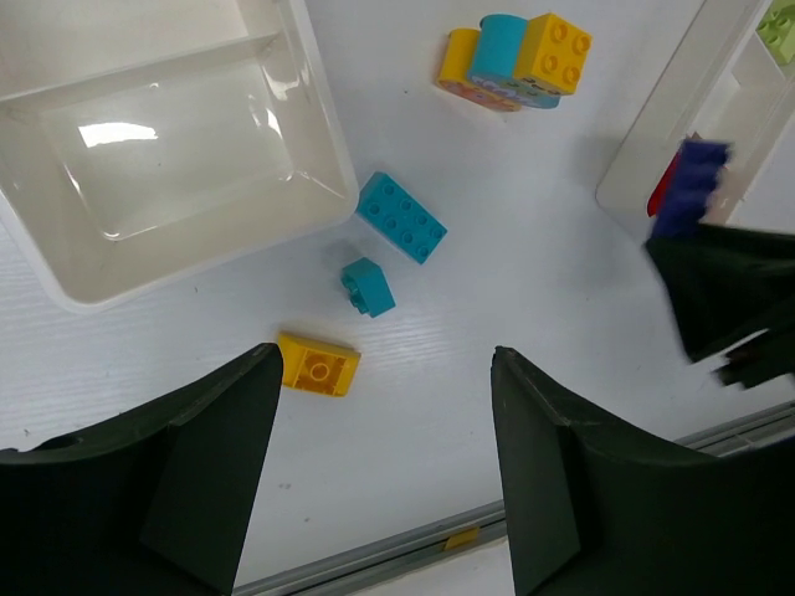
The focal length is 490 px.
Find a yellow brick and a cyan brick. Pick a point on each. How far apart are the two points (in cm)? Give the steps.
Yellow brick: pixel (318, 366), depth ≈ 34.5 cm
Cyan brick: pixel (400, 216), depth ≈ 33.1 cm
Gap across the image ≈ 11.9 cm
Depth gap = 34.5 - 33.1 = 1.4 cm
Total distance = √(gap across the image² + depth gap²) = √(11.9² + 1.4²) = 12.0 cm
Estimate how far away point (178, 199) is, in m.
0.292
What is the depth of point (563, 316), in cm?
44.1
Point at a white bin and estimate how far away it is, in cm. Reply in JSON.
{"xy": [317, 119], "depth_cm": 23.6}
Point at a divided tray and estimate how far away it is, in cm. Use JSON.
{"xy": [671, 106], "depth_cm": 37.9}
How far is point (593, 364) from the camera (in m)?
0.474
